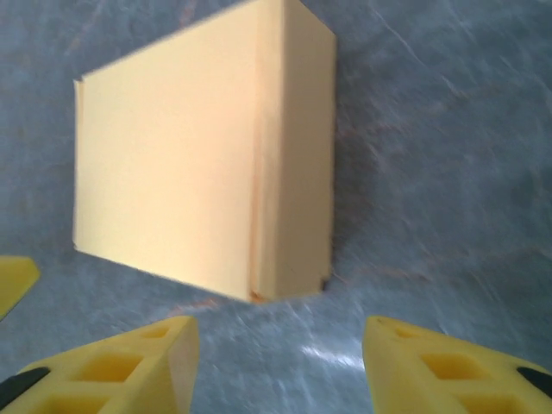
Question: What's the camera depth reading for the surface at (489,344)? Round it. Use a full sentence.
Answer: The surface at (489,344) has a depth from the camera of 10 centimetres.

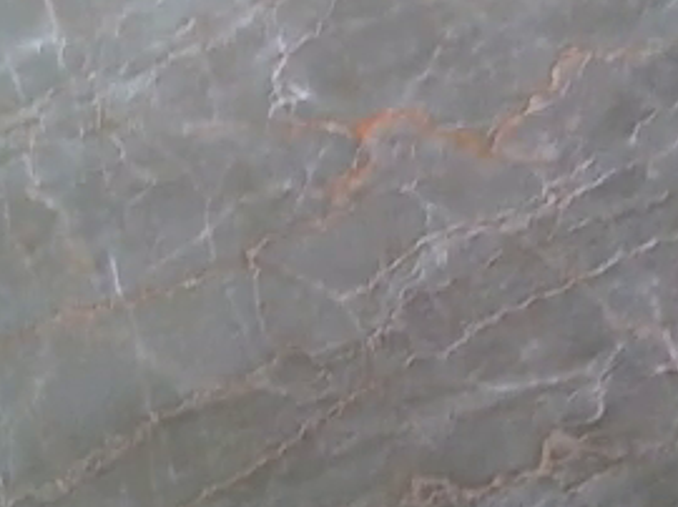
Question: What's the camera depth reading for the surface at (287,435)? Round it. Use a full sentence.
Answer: The surface at (287,435) has a depth from the camera of 17 centimetres.

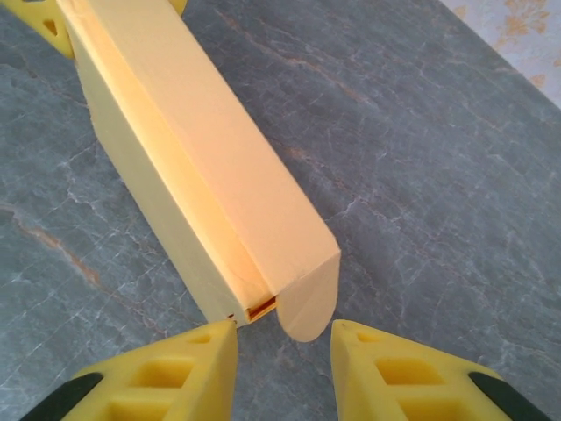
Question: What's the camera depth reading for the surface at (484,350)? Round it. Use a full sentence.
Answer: The surface at (484,350) has a depth from the camera of 23 centimetres.

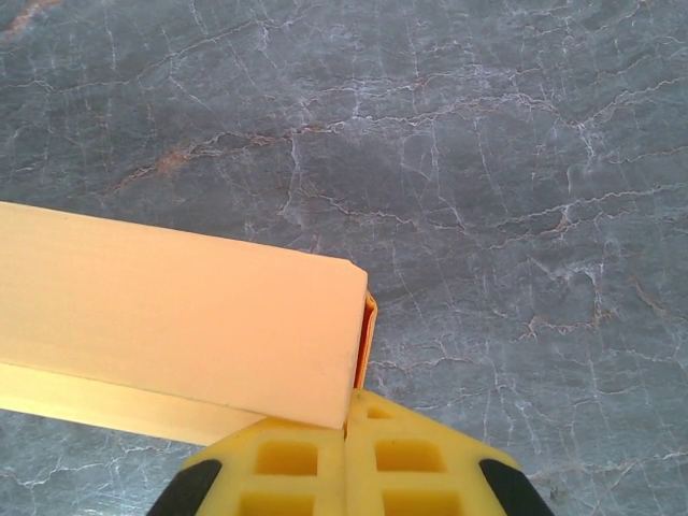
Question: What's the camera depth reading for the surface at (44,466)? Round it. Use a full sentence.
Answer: The surface at (44,466) has a depth from the camera of 19 centimetres.

